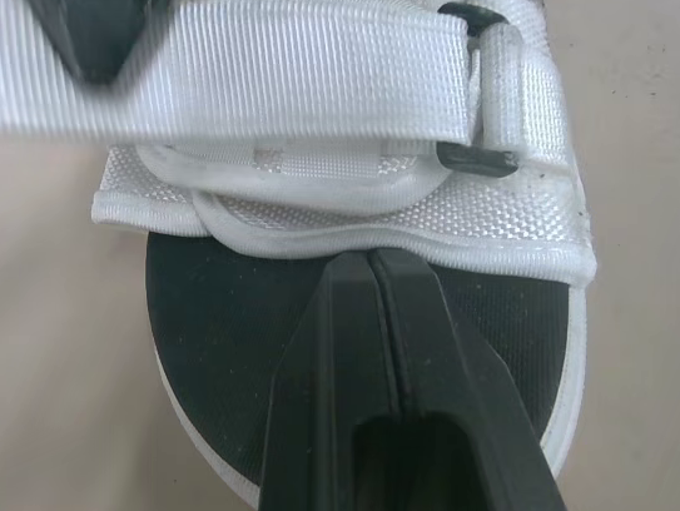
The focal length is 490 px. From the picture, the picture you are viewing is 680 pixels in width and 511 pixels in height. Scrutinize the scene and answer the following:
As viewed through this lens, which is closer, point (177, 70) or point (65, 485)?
point (177, 70)

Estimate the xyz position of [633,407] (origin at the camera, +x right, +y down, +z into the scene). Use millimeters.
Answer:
(53, 27, 90)

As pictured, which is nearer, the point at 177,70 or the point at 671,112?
the point at 177,70

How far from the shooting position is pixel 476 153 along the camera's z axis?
8.7cm

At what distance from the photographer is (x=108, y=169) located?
0.370 feet

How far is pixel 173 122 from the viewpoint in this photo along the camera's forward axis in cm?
7.3

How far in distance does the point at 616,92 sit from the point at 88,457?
0.496ft

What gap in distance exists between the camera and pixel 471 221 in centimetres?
9.4

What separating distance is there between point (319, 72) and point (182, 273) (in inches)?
2.09

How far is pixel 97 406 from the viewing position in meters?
0.106

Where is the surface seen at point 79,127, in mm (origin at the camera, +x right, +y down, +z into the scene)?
(-35, -17, 66)

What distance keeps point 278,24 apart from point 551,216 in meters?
0.059

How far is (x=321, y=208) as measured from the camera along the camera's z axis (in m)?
0.094

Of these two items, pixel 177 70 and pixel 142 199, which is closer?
pixel 177 70

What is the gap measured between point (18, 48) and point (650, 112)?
132 millimetres

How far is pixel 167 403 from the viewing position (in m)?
0.103

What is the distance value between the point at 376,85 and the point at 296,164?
2.3 cm

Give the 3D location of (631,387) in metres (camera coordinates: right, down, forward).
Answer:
(0.053, 0.024, 0.091)

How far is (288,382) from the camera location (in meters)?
0.063

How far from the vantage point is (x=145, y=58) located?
2.75 inches

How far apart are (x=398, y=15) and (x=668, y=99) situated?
0.084 m
